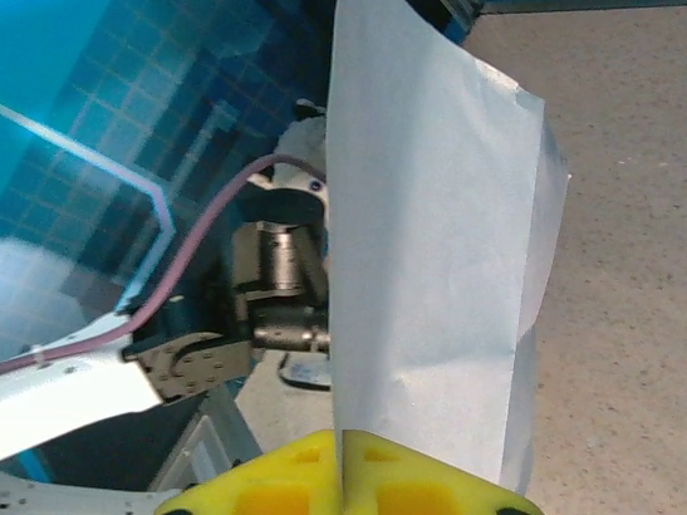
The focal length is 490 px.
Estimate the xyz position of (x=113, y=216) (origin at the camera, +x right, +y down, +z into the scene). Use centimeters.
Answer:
(-30.7, -5.4, 65.2)

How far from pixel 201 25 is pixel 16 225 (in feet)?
1.11

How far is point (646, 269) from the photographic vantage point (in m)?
0.43

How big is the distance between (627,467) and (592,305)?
5.47 inches

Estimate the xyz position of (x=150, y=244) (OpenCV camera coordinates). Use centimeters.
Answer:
(-27.3, -1.8, 69.0)

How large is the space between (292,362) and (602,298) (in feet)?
1.34

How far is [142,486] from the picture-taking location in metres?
0.84

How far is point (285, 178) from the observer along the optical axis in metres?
0.53

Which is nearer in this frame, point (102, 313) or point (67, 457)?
point (102, 313)

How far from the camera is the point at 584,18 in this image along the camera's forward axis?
1.969 ft

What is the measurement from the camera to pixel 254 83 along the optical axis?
2.246 feet

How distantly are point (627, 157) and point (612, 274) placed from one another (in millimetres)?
124

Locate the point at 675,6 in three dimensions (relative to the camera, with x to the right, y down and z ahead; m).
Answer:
(0.346, -0.261, 0.521)

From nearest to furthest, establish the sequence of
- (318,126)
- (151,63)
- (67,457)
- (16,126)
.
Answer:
(318,126), (16,126), (151,63), (67,457)

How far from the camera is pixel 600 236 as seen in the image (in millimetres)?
469

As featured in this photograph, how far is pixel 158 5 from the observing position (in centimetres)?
59.4

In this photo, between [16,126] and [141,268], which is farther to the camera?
[141,268]

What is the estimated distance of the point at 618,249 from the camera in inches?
17.82

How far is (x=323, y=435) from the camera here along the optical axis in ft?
0.28

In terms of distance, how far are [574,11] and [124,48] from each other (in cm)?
55.2

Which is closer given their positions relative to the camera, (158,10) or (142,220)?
(158,10)

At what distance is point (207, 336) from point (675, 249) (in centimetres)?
39.0

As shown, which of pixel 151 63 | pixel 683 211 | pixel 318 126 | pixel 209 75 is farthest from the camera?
pixel 209 75
